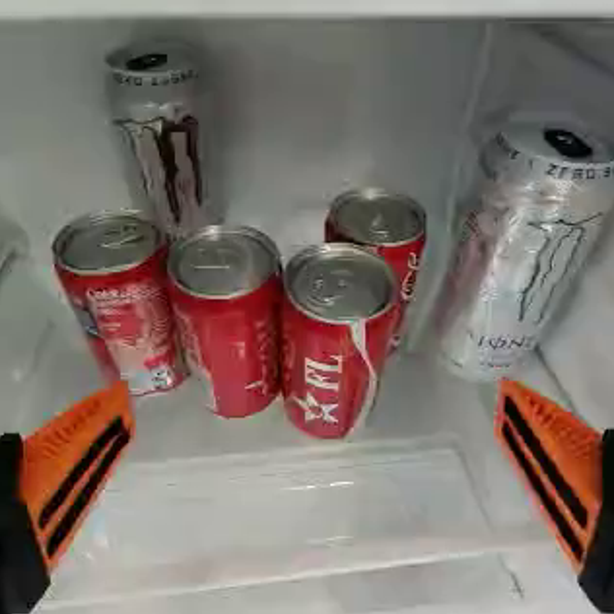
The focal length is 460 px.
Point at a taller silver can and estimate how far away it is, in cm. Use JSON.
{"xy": [527, 247], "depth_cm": 22.6}
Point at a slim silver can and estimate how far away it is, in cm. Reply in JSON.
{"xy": [160, 142], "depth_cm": 27.7}
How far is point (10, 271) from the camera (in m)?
0.364
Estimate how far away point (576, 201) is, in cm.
20.6
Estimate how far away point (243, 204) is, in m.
0.379
